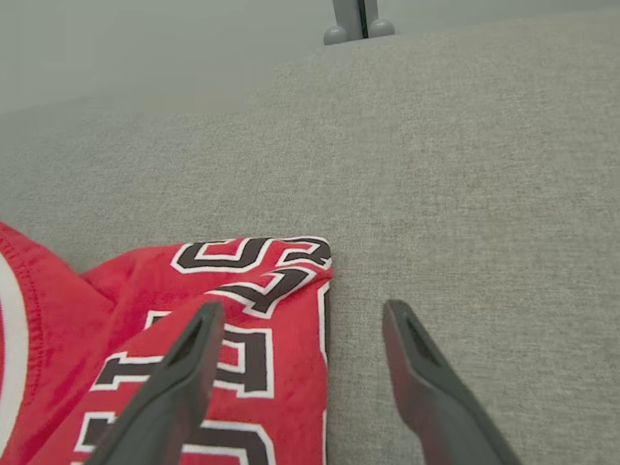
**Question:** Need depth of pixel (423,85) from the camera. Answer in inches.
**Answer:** 10.0 inches

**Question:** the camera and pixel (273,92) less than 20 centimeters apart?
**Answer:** no

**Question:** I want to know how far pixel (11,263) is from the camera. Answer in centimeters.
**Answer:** 15.6 centimeters

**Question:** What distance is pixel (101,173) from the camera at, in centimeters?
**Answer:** 27.4 centimeters

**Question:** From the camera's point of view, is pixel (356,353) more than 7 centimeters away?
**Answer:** yes

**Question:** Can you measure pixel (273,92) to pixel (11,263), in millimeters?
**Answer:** 203 millimeters

